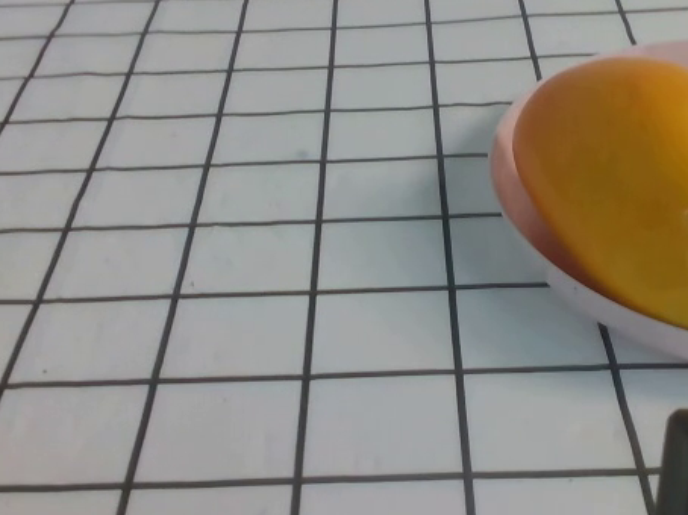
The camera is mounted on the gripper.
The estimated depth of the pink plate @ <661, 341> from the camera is 27 cm.
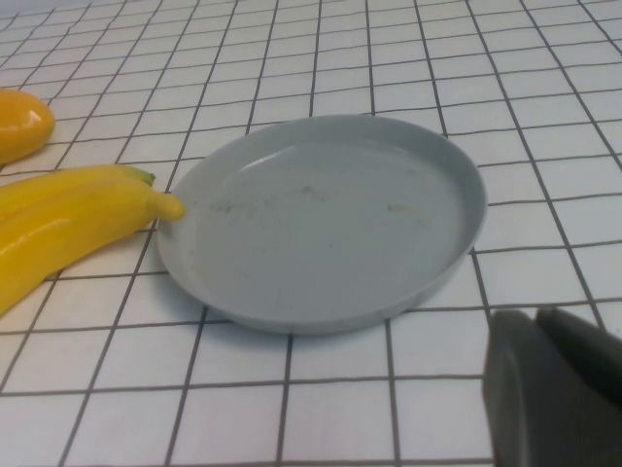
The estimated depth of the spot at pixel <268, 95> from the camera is 50 cm.
